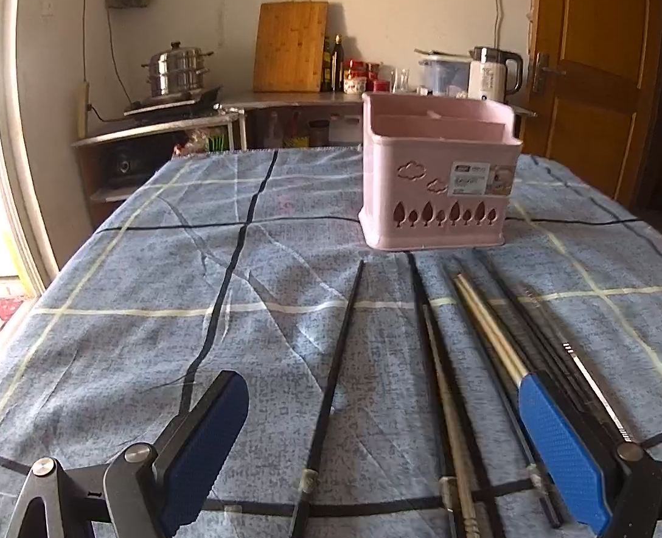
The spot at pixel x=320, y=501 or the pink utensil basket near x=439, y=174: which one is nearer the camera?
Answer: The spot at pixel x=320, y=501 is closer.
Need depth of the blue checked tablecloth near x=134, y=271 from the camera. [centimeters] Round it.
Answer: Estimated at 33 cm.
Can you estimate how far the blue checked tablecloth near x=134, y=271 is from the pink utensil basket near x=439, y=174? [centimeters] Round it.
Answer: Roughly 30 cm in a straight line.
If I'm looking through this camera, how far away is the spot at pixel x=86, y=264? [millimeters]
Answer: Estimated at 348 mm.
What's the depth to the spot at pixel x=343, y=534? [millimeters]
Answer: That's 140 mm.
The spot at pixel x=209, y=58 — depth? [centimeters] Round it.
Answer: Estimated at 151 cm.
